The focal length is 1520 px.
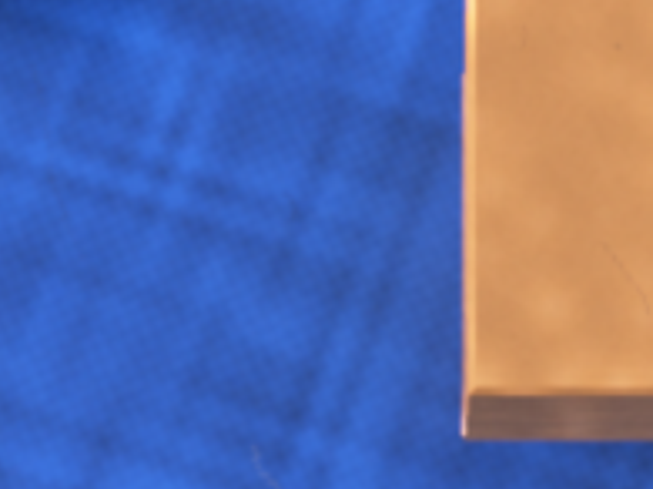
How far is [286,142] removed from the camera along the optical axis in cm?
19.3

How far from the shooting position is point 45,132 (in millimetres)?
196

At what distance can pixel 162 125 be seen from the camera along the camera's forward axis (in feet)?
0.639

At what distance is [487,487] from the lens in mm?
181

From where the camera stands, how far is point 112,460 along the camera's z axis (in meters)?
0.186

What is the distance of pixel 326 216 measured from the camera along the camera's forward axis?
0.625 feet

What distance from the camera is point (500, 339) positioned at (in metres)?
0.142
